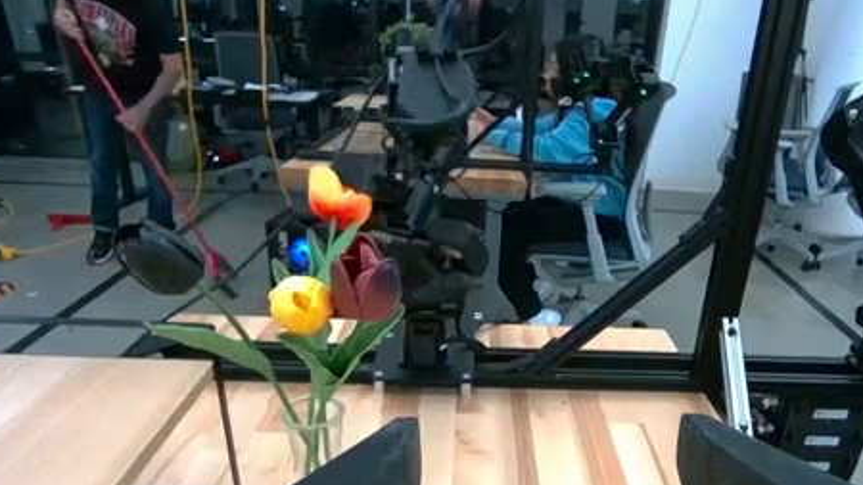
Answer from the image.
Moving forward 770 millimetres along where it's aimed, does the hand stay short of the orange tulip at (338, 204)? Write 1 for yes and 0 for no.
0
How far would my fingertips travel in a straight line to get to the leaf at (198, 338)?
317 millimetres
Is the orange tulip at (338, 204) sitting left or right of the fingertips?
left
